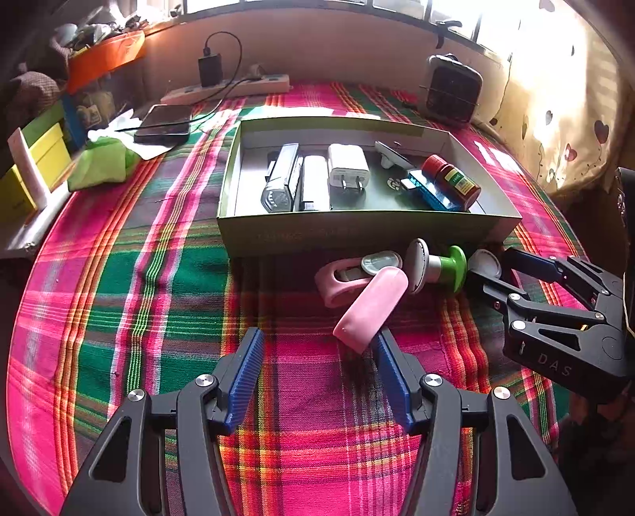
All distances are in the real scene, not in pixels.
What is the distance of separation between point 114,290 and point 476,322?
257 millimetres

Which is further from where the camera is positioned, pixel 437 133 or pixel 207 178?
pixel 437 133

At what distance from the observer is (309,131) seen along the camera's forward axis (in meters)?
0.22

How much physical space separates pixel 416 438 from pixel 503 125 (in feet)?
2.47

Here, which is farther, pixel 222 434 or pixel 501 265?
pixel 501 265

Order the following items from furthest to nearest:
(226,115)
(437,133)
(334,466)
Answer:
(226,115) → (437,133) → (334,466)

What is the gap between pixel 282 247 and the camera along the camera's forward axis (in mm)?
149

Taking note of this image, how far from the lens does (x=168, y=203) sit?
180 mm

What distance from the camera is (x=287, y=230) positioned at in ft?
0.45

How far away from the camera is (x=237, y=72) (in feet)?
1.31

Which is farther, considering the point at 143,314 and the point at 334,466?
the point at 143,314

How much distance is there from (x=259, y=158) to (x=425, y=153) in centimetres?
19.5

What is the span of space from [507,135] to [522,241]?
0.52 m

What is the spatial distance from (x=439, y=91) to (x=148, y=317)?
19.85 inches

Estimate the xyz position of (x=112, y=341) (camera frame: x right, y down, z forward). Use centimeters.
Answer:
(-13.2, 4.7, 11.2)

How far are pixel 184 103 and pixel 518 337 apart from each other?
1.798ft

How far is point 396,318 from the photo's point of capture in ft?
0.45

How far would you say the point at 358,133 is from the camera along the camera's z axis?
231 mm

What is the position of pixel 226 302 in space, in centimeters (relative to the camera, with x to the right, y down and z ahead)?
(-5.4, 1.9, 13.6)

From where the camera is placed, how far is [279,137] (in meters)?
0.22

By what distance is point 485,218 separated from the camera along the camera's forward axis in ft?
0.50

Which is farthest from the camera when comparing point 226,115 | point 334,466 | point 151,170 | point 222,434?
point 226,115

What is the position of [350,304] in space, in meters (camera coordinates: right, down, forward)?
(0.019, 0.020, 0.136)
